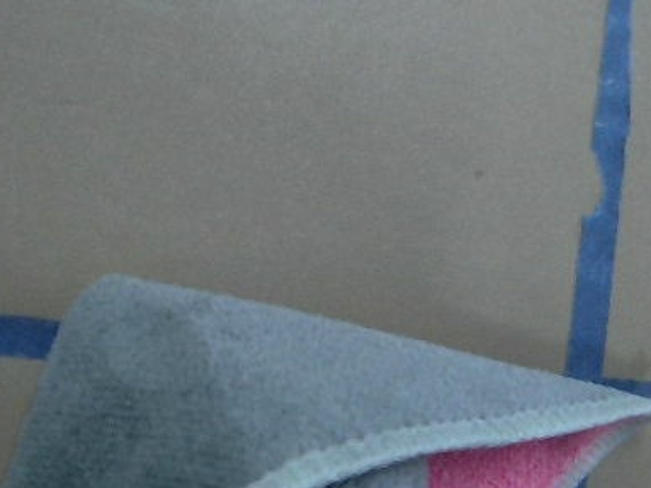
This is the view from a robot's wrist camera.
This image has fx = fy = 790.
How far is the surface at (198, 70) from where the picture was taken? 186 millimetres
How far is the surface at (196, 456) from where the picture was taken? 149 millimetres
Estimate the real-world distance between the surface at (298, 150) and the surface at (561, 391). 85 millimetres
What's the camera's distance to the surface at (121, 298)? 176 millimetres
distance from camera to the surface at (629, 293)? 210 millimetres
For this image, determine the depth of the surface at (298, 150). 192 millimetres
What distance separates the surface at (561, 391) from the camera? 191 millimetres
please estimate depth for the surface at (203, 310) 171 millimetres
